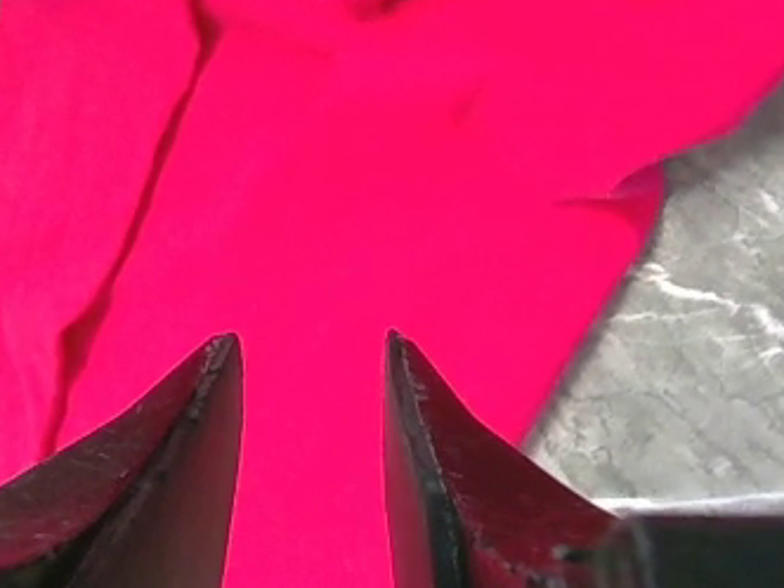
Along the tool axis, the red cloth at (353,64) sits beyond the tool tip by 10.7 cm.
